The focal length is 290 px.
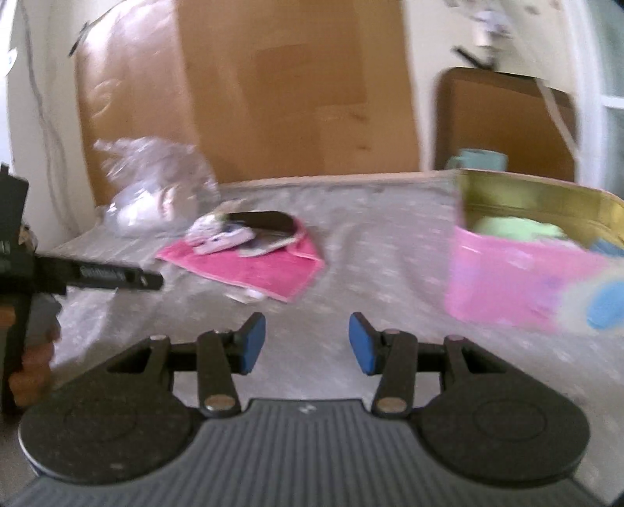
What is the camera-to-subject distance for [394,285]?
0.266 m

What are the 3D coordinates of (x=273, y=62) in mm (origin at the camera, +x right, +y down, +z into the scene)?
(-61, -327, 429)

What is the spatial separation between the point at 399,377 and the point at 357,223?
1.201 ft

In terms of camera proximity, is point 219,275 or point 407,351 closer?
point 407,351

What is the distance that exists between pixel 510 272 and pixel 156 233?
495 mm

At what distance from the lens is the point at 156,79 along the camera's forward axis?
0.453 metres

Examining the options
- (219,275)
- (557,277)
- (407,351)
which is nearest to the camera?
(407,351)

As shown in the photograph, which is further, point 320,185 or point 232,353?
point 320,185

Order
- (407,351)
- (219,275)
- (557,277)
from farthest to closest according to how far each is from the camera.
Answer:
(219,275)
(557,277)
(407,351)

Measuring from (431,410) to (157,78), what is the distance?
2.104ft

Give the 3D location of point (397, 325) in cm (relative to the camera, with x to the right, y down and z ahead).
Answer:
(7.0, 5.9, 21.7)

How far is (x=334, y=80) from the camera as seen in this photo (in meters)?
0.443

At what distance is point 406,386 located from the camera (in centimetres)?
6.3

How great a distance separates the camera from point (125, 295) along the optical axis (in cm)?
27.7

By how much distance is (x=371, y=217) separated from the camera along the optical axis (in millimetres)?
441

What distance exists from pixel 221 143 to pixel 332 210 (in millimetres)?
246

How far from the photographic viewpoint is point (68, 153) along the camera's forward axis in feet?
1.800

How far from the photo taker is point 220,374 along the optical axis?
68 millimetres

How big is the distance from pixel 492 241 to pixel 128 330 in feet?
1.020

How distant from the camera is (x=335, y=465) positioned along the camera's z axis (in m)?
0.040

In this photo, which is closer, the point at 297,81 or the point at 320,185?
the point at 297,81

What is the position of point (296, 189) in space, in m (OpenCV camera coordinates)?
(-0.022, -0.114, 0.537)

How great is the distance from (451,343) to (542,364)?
0.500 feet
